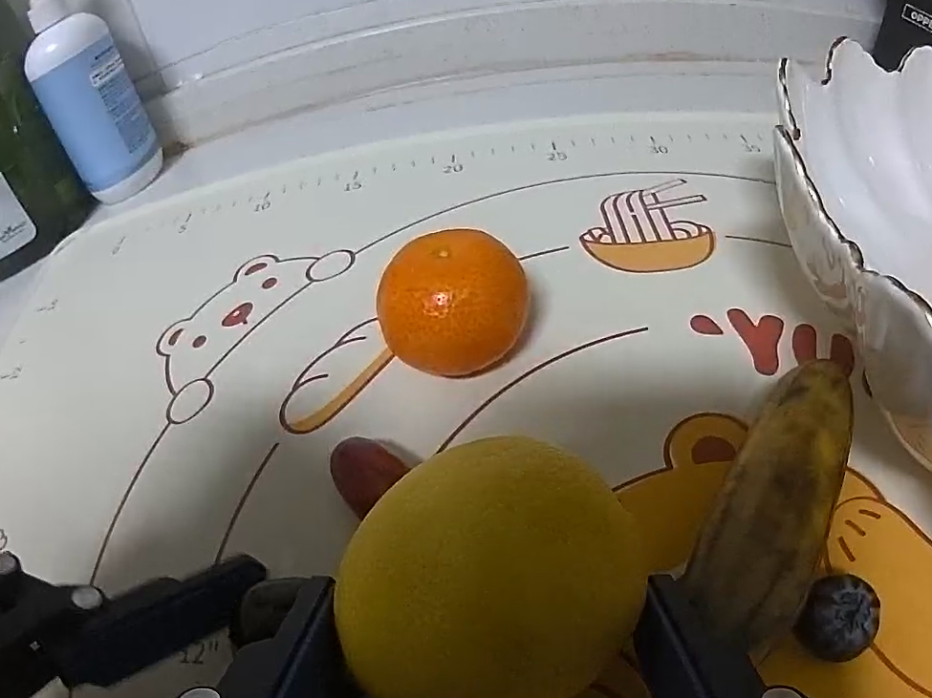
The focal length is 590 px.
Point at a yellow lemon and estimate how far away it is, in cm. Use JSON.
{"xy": [492, 578], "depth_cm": 9.1}
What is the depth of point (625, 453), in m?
0.16
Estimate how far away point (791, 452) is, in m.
0.12
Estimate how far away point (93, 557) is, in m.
0.16
